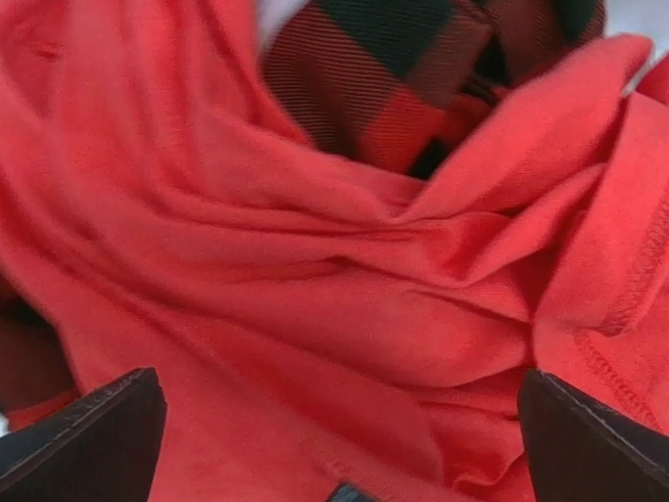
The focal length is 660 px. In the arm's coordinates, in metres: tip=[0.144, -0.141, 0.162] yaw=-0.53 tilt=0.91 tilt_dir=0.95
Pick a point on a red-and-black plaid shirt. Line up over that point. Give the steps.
Red-and-black plaid shirt: at (419, 41)
Spot straight below the gripper: (326, 377)
Error right in the image ~ 0.018 m
Error up in the image ~ 0.079 m
Image right, in the arm's axes = (cos(yaw), sin(yaw)) = (cos(-0.53), sin(-0.53)) = (0.863, -0.506)
Image up, in the arm's axes = (-sin(yaw), cos(yaw)) = (0.506, 0.863)
Move = error right * image right + error up * image up = 0.018 * (0.863, -0.506) + 0.079 * (0.506, 0.863) = (0.056, 0.059) m
Target = tip + move = (0.144, -0.141) + (0.056, 0.059) = (0.200, -0.082) m
Distance to move = sqrt(0.056**2 + 0.059**2) = 0.081 m
Lined up to begin with (within 0.02 m)? 0.081 >= 0.02, so no
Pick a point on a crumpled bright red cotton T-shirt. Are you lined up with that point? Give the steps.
Crumpled bright red cotton T-shirt: at (357, 300)
Spot straight below the gripper: (326, 377)
Error right in the image ~ 0.007 m
Error up in the image ~ 0.022 m
Image right, in the arm's axes = (cos(yaw), sin(yaw)) = (cos(-0.53), sin(-0.53)) = (0.863, -0.506)
Image up, in the arm's axes = (-sin(yaw), cos(yaw)) = (0.506, 0.863)
Move = error right * image right + error up * image up = 0.007 * (0.863, -0.506) + 0.022 * (0.506, 0.863) = (0.017, 0.015) m
Target = tip + move = (0.144, -0.141) + (0.017, 0.015) = (0.161, -0.126) m
Distance to move = sqrt(0.017**2 + 0.015**2) = 0.023 m
Lined up (within 0.02 m)? 0.023 >= 0.02, so no
